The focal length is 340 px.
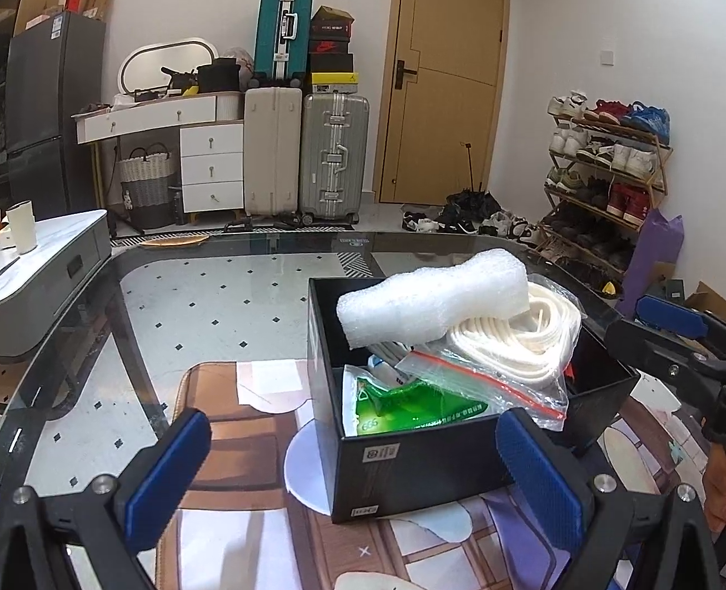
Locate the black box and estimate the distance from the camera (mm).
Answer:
[412,459], 116 mm

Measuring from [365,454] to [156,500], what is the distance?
7.0 cm

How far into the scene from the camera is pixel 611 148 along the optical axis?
1.149 metres

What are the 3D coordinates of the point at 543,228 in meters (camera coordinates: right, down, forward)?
(1.030, -0.388, 1.733)

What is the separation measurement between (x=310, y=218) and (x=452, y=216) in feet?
2.798

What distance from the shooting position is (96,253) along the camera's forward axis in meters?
0.789

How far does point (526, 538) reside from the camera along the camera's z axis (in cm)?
13.1

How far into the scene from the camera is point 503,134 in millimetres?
2210

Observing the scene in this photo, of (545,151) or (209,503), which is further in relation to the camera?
(545,151)

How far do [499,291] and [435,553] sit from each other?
0.427 ft

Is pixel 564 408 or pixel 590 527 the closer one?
pixel 590 527

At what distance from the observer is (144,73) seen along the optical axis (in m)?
1.419

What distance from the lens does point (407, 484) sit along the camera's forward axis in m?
0.126

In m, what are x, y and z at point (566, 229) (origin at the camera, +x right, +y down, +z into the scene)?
(1.058, -0.353, 1.530)

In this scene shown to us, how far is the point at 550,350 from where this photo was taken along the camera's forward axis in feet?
0.467

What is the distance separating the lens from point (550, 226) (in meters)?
1.650

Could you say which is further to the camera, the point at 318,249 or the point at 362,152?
the point at 362,152

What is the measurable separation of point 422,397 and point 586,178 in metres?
1.884

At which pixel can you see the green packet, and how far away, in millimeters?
[412, 406], 152 millimeters
